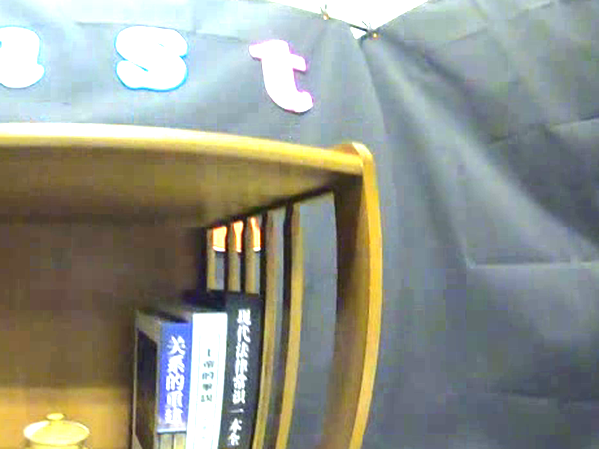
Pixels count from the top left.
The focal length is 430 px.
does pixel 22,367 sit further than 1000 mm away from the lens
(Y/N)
N.
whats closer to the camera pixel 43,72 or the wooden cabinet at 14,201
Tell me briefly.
the wooden cabinet at 14,201
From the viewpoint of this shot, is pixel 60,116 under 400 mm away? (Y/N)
N.
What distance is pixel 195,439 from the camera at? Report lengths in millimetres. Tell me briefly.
Somewhere near 396 mm.
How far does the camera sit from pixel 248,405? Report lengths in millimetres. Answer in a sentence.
It's roughly 432 mm from the lens.
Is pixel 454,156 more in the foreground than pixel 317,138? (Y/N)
N.
